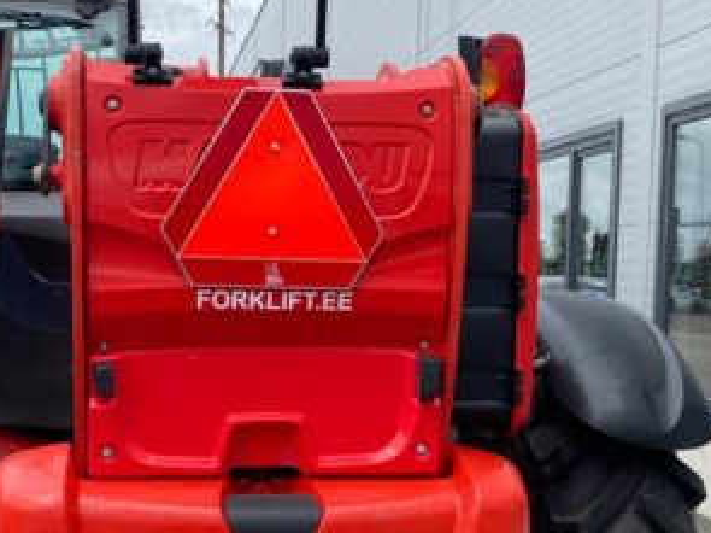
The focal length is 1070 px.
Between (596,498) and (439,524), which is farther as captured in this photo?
(596,498)

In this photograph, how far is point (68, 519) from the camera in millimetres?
2092

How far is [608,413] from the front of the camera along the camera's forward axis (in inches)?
106

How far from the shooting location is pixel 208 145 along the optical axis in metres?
2.18

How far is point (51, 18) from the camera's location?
4147mm

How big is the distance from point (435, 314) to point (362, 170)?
36 centimetres

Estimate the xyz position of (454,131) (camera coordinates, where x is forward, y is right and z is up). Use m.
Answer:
(2.30, 0.20, 0.28)

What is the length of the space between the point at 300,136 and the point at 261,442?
2.22 ft

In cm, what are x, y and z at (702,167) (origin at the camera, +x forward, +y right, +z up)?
(763, 235, 66)

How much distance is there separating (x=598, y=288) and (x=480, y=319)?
23.3 feet

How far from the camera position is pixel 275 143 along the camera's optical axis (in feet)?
7.21

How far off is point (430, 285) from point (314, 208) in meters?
0.31

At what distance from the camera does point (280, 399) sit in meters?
2.34

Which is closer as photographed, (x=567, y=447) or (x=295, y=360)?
(x=295, y=360)

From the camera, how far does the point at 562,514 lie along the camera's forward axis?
274 centimetres

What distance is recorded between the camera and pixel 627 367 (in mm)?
2787

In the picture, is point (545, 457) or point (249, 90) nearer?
point (249, 90)

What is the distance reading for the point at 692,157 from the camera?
7.72 meters

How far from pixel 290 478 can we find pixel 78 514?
486 millimetres

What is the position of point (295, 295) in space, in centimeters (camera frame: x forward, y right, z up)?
(225, -13, -6)

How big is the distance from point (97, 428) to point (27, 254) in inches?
43.9
